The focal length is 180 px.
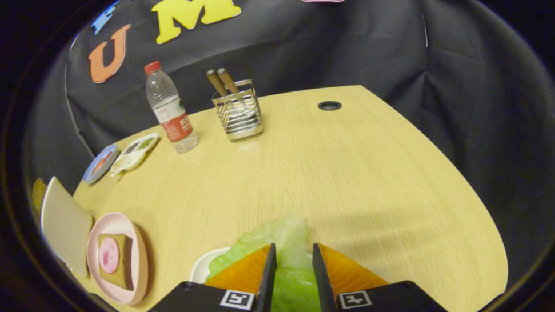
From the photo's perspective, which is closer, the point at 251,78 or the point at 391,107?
the point at 391,107

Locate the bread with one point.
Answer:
(118, 261)

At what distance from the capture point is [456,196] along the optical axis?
0.159m

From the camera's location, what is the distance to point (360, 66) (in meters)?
0.587

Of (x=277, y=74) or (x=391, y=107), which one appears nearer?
(x=391, y=107)

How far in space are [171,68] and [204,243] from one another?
733 millimetres

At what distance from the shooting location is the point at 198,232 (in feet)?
0.687

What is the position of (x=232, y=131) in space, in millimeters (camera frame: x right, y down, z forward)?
(-90, -55, 354)

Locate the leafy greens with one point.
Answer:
(288, 275)

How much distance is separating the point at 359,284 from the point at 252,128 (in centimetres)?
33.2

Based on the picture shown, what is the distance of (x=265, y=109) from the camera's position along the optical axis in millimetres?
469

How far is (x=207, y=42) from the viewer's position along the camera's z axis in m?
0.520

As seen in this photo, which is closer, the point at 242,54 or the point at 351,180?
the point at 351,180

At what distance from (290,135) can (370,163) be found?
16.0cm

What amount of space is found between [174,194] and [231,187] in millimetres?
114

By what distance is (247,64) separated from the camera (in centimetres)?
60.1

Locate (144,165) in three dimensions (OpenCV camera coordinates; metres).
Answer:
(-0.341, 0.021, 0.375)

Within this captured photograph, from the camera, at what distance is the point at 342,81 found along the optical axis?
0.645 meters

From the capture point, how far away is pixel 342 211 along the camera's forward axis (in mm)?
200
